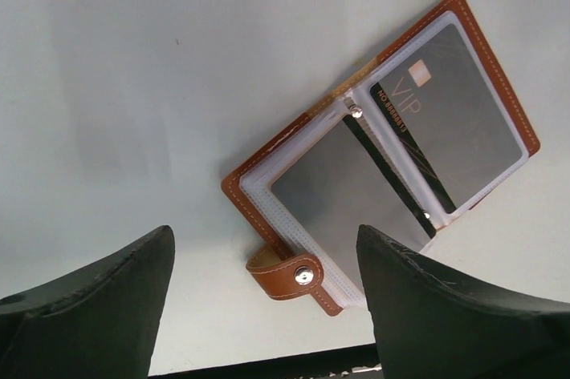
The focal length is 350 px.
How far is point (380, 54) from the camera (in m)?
0.170
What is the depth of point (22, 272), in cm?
16.8
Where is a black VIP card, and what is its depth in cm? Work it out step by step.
Location: (448, 112)
Edge pixels: (407, 145), (491, 92)
Apparent size = √((491 - 407)² + (145 - 92)²) = 99 px
Actual size ≈ 5.4 cm
Depth = focal length · actual size / apparent size = 350 · 5.4 / 99 = 19.1 cm
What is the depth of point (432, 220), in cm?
18.8
